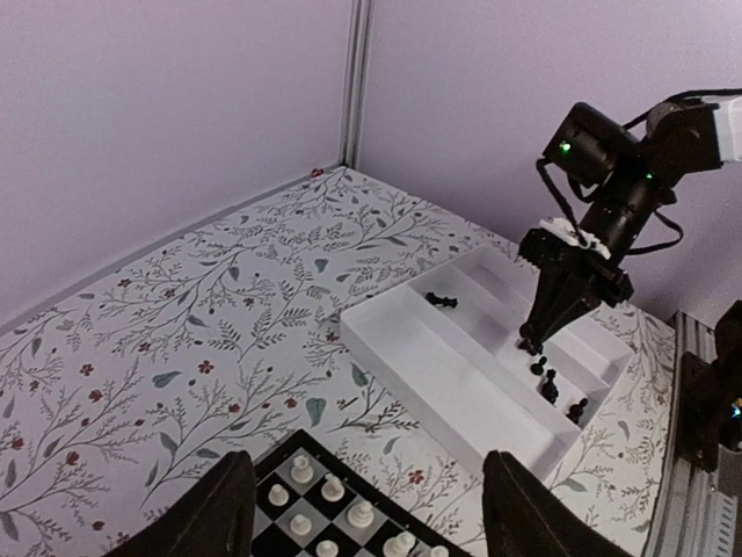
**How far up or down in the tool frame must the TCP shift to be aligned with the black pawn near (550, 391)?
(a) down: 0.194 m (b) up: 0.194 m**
(a)

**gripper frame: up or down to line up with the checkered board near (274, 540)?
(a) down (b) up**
(a)

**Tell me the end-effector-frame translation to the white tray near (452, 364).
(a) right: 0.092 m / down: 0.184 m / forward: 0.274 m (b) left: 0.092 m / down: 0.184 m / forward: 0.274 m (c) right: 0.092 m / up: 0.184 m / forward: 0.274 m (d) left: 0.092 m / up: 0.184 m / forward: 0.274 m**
(a)

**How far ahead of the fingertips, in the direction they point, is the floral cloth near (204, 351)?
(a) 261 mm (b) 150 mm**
(a)

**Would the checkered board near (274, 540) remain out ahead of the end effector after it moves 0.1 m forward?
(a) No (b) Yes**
(a)

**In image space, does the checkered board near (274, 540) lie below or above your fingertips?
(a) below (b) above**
(a)

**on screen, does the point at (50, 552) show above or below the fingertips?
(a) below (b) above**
(a)

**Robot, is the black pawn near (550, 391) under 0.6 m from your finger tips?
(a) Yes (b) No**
(a)

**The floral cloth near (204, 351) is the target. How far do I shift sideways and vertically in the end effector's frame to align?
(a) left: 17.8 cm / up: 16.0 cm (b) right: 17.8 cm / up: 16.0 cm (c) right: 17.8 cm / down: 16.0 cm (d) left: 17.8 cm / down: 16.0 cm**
(d)

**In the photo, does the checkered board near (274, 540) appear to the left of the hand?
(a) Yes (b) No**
(a)

